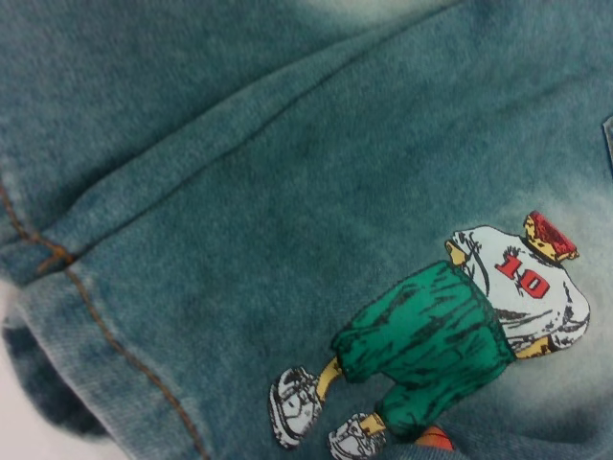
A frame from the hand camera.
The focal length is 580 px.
Query: Given the stitched hem located at (x=105, y=335) and point (x=145, y=40), return the one closer to the camera.
a. the stitched hem located at (x=105, y=335) b. point (x=145, y=40)
Result: a
Query: Estimate the real-world distance between the stitched hem located at (x=105, y=335) and point (x=130, y=69).
a. 190 mm b. 92 mm
Result: b
Query: What's the depth of point (x=130, y=69) in this frame?
a. 200 mm b. 342 mm c. 584 mm
Result: a
